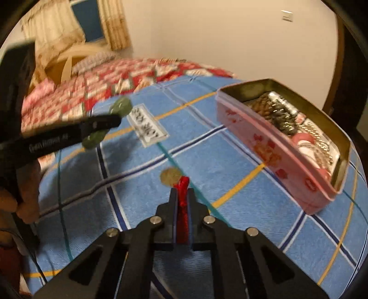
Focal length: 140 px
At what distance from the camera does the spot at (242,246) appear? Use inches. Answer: 2.5
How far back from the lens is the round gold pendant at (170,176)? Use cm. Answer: 14.3
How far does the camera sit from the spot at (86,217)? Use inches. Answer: 4.4
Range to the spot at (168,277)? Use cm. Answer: 7.9
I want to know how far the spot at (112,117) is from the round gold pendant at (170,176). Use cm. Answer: 8.9
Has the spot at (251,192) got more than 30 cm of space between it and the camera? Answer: No.
